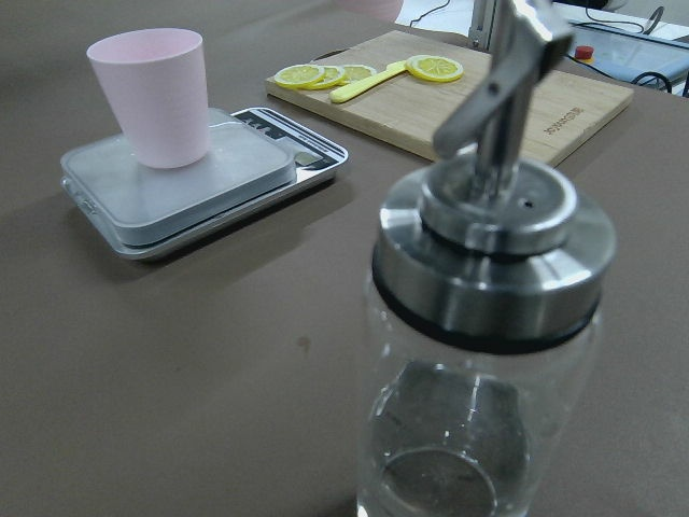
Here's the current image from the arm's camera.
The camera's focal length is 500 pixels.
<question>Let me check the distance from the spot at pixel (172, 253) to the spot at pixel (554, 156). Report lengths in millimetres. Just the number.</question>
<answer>324</answer>
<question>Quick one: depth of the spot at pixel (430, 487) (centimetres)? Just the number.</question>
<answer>13.9</answer>
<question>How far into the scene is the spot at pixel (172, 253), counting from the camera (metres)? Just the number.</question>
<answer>0.362</answer>
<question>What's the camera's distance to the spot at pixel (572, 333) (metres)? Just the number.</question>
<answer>0.105</answer>
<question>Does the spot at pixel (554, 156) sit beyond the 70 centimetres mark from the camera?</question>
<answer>no</answer>
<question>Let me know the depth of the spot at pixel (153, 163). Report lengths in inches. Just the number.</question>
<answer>14.7</answer>
